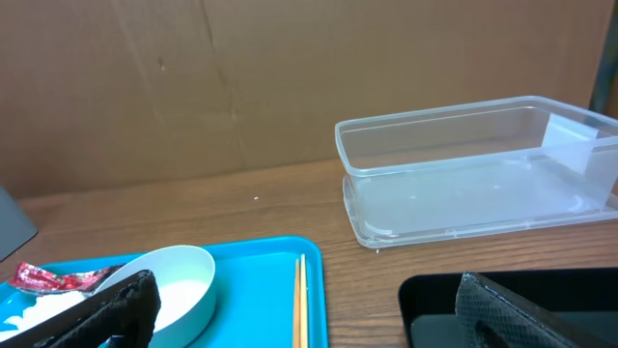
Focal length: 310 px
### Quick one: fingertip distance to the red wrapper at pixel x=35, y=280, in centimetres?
43.1 cm

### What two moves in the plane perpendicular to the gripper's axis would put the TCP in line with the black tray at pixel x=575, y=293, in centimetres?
right 22.1 cm / down 12.5 cm

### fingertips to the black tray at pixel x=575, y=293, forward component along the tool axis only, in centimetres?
12.1 cm

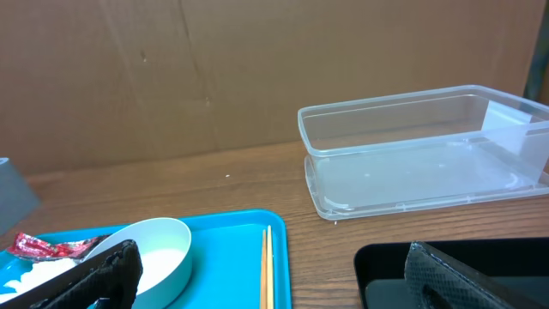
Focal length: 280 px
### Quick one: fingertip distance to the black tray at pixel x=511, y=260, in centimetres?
28.3 cm

